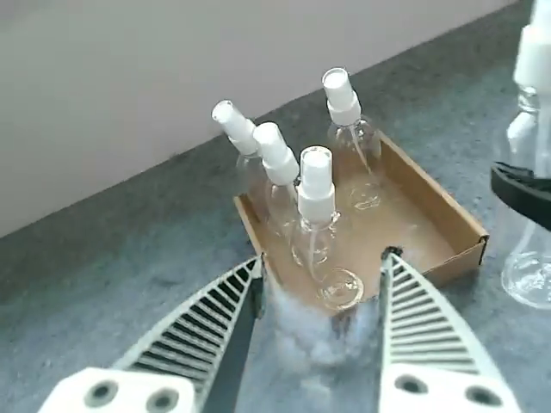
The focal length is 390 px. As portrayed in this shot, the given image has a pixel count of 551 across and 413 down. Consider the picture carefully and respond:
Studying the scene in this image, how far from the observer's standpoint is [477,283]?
0.291 metres

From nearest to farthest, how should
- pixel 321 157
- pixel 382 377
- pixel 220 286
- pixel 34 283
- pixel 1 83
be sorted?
pixel 382 377 < pixel 220 286 < pixel 321 157 < pixel 1 83 < pixel 34 283

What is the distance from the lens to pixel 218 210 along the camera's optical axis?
419 mm

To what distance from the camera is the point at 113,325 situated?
1.182 ft

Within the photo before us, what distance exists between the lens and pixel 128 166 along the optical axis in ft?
1.624

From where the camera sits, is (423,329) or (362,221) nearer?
(423,329)

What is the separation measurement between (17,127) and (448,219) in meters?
0.441

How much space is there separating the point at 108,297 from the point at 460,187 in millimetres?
349

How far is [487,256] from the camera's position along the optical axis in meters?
0.302

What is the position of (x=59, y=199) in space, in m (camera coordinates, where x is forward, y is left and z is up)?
(0.493, 0.271, 0.009)

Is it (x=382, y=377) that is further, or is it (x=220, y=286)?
(x=220, y=286)

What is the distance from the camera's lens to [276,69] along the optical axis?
0.473 meters

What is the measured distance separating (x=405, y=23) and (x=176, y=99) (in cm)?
29.7

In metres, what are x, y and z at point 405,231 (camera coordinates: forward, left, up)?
(0.336, -0.112, -0.022)

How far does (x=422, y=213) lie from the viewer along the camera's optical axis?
1.123 feet

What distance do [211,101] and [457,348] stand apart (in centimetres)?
43.7

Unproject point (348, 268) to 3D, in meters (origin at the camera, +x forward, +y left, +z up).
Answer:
(0.328, -0.062, -0.053)

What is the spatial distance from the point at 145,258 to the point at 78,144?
0.168 m

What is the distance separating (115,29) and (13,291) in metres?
0.301

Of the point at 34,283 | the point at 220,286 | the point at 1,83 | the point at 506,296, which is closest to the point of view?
the point at 220,286

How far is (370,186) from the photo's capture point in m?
0.379

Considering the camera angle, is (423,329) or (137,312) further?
(137,312)

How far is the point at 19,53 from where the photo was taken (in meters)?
0.377
